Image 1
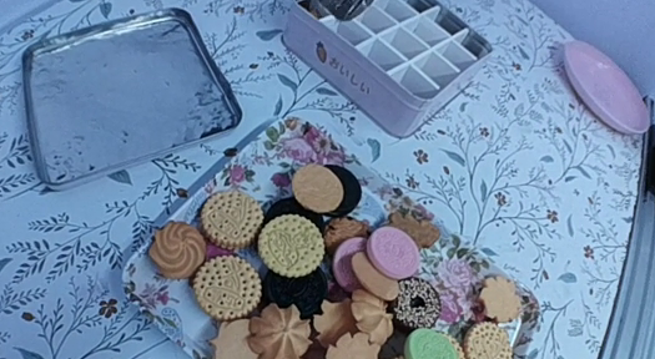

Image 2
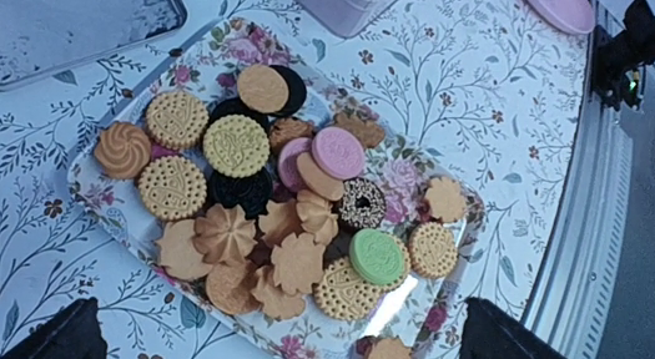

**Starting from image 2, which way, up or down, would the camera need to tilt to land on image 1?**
up

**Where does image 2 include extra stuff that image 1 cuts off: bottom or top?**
bottom

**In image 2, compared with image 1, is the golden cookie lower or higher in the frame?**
higher

